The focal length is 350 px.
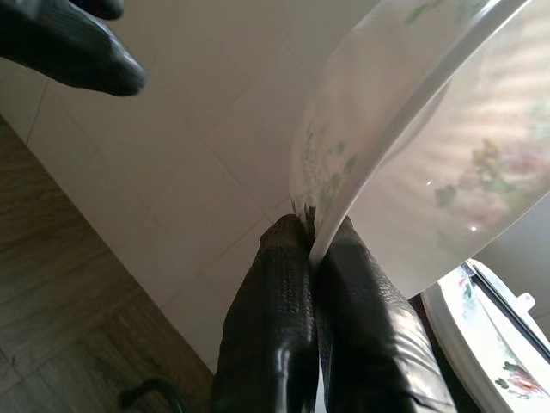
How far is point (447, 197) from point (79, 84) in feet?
0.58

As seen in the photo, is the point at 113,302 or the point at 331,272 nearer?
the point at 331,272

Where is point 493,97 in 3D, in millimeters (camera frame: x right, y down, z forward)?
(92, -43, 144)

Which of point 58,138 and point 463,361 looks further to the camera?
point 58,138

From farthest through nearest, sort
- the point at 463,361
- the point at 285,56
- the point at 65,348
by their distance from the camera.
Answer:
the point at 65,348 > the point at 285,56 > the point at 463,361

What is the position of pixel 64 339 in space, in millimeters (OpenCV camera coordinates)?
(-461, 303, 764)

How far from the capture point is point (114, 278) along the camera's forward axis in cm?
88.8

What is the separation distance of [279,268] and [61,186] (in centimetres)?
104.6

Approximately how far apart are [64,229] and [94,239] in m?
0.07

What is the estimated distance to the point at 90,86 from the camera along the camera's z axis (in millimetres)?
154

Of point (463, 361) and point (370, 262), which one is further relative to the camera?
point (463, 361)

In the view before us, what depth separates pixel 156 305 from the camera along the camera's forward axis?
0.91 meters

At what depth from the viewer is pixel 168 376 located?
831mm

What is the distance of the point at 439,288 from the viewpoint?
0.33 m

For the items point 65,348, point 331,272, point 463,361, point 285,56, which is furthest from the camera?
point 65,348

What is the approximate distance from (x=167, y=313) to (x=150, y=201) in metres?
0.30

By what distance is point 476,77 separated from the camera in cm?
14.1

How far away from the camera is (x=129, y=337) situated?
82.7 centimetres

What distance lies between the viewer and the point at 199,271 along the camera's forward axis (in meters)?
0.81

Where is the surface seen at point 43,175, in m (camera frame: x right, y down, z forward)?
(-0.612, -0.068, 0.920)

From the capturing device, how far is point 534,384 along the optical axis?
0.27 metres

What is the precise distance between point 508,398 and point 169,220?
701 mm

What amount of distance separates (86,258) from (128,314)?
0.577ft
